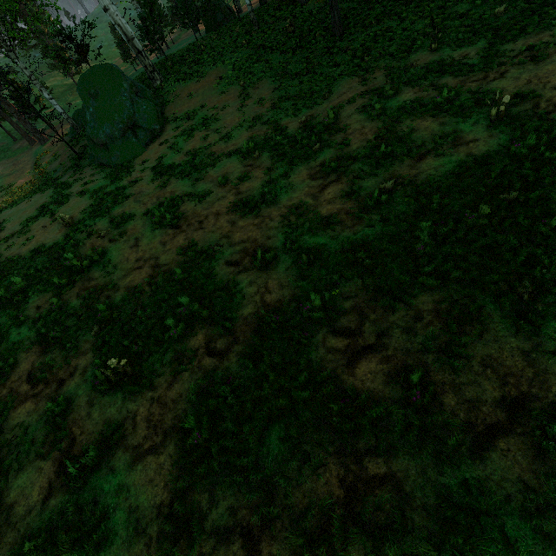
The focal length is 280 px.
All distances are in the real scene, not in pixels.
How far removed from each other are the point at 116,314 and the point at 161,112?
1768cm

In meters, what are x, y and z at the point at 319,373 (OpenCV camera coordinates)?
(0.79, 1.85, 5.36)

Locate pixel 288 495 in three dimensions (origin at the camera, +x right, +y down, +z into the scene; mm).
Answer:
(168, 3364, 4297)

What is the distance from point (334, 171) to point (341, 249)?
3.77 metres

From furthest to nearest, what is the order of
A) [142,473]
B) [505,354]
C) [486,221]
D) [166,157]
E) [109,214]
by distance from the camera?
1. [166,157]
2. [109,214]
3. [486,221]
4. [142,473]
5. [505,354]

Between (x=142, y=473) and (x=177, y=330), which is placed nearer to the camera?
(x=142, y=473)

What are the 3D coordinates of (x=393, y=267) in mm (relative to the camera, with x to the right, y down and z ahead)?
(2624, -246, 6289)

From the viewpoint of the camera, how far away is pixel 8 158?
1324 inches

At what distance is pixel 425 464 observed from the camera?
3.97 metres

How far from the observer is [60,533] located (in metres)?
4.96

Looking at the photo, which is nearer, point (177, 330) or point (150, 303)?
point (177, 330)

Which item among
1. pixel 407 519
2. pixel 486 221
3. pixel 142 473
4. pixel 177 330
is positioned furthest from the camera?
pixel 177 330

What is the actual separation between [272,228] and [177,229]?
4494 millimetres

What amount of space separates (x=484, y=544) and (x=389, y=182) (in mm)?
7446

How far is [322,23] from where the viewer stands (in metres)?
18.3

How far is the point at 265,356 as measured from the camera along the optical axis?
5.91 meters

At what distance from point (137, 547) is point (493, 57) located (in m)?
17.6

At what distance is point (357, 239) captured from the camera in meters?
7.25

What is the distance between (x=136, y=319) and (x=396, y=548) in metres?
7.62

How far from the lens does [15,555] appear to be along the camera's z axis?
16.4 ft

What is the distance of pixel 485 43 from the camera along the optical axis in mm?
11680

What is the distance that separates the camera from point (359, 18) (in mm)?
16734

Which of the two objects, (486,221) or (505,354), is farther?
(486,221)
